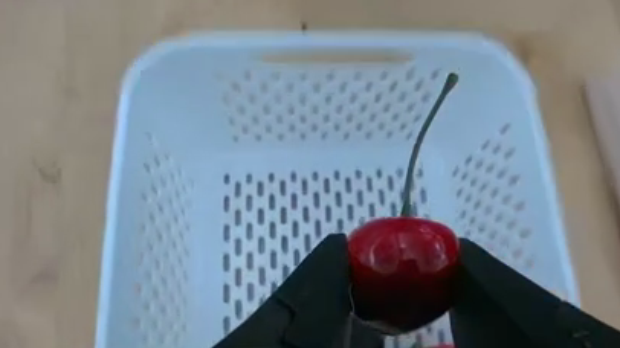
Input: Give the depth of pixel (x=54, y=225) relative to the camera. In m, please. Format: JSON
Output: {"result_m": 0.251}
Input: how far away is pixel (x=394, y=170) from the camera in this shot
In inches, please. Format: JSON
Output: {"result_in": 10.1}
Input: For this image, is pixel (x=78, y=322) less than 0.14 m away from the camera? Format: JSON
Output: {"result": false}
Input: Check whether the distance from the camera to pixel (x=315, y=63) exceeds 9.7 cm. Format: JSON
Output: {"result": true}
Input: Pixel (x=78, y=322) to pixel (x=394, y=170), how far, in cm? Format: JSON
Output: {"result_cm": 16.7}
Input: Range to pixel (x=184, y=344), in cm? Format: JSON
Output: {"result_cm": 21.6}
